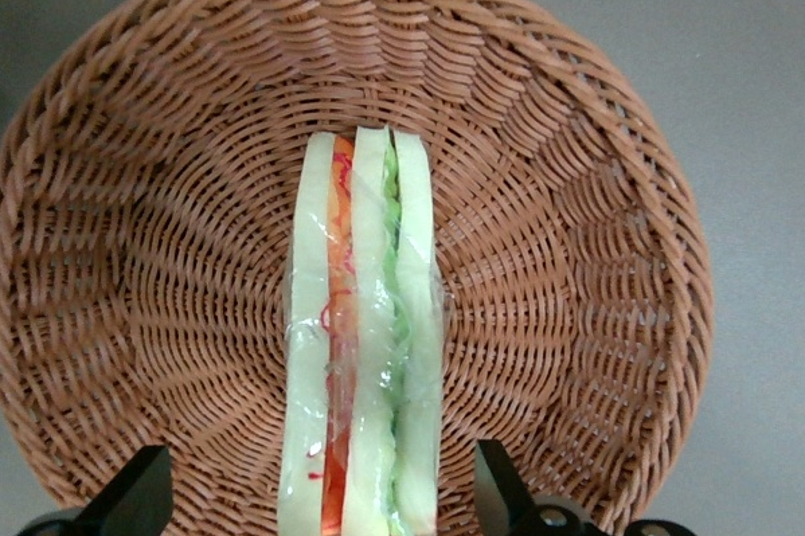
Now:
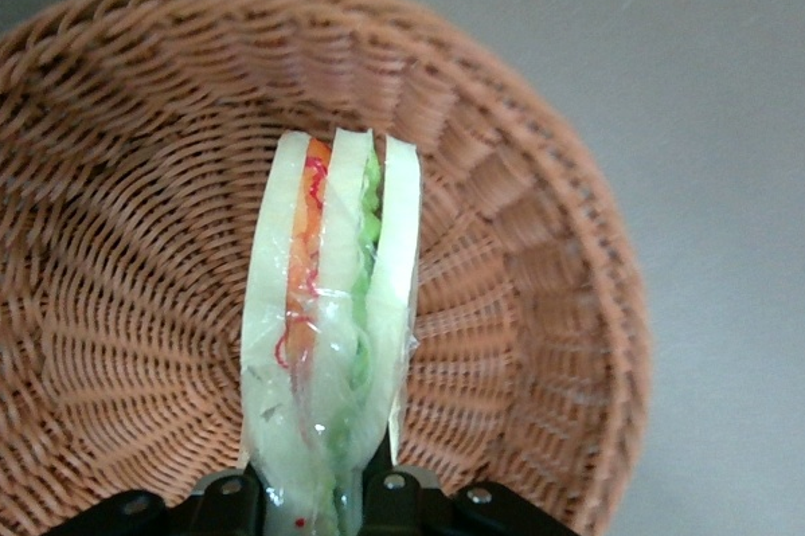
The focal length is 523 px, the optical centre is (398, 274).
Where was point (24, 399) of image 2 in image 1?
[124, 388]
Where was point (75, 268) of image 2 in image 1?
[151, 262]
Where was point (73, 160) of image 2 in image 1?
[135, 162]
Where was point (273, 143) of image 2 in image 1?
[313, 118]
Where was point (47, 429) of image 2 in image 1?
[147, 413]
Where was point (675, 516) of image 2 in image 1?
[756, 432]
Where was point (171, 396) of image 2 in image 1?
[252, 370]
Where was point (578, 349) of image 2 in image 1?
[635, 271]
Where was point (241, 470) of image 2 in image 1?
on the gripper
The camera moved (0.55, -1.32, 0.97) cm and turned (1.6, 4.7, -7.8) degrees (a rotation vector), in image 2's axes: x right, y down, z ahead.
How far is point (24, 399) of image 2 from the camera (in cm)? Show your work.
Match in image 1: (124, 388)
Lens distortion: small
Without the rotation = (124, 388) rotated by (-1.6, -4.7, 7.8) degrees = (50, 366)
Shift in y = 366 - 399 = -33 px
Pixels from centre = 366 - 274 = 92 px
Depth = (focal length * move down - pixels from centre * move ahead) / shift = (523 * (-1.32) - 92 * 0.97) / (-33) = (-690.36 - 89.24) / (-33) = -779.6 / (-33) = 23.6 cm
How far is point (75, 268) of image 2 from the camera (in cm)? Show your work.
Match in image 1: (151, 262)
Lens distortion: small
Without the rotation = (151, 262) rotated by (-1.6, -4.7, 7.8) degrees = (100, 239)
Shift in y = 239 - 268 = -29 px
Pixels from centre = 239 - 274 = -35 px
Depth = (focal length * move down - pixels from centre * move ahead) / shift = (523 * (-1.32) - (-35) * 0.97) / (-29) = (-690.36 - (-33.95)) / (-29) = -656.41 / (-29) = 22.6 cm
